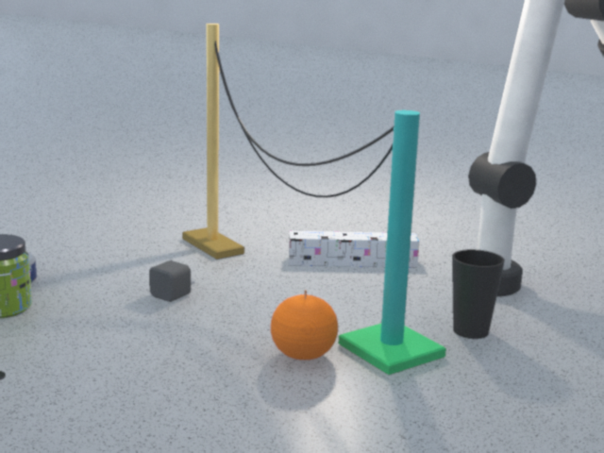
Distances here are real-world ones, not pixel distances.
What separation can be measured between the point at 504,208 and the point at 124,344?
1.828 feet

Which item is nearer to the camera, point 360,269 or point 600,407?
point 600,407

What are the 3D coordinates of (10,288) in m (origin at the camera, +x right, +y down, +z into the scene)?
(-0.375, 0.080, 1.125)

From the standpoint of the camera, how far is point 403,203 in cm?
100.7

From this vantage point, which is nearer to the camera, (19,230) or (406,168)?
(406,168)

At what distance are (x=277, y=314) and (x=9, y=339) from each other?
1.109 ft

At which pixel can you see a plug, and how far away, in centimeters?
(170,280), 119.2 centimeters

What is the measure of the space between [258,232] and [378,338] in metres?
0.48

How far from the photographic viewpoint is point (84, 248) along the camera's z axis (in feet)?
4.60

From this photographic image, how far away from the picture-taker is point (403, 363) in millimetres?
1027

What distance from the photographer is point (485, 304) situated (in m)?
1.10

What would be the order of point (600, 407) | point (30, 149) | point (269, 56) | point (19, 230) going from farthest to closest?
point (269, 56)
point (30, 149)
point (19, 230)
point (600, 407)

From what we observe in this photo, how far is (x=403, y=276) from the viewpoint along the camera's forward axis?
1036 millimetres

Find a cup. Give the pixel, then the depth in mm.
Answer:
[475, 291], 1095 mm

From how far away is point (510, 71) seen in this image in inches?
47.58

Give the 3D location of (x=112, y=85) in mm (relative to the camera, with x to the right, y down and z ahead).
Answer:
(-640, -477, 2956)

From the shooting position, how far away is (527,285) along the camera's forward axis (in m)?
1.31

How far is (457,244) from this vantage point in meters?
1.48

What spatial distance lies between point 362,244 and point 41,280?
480mm
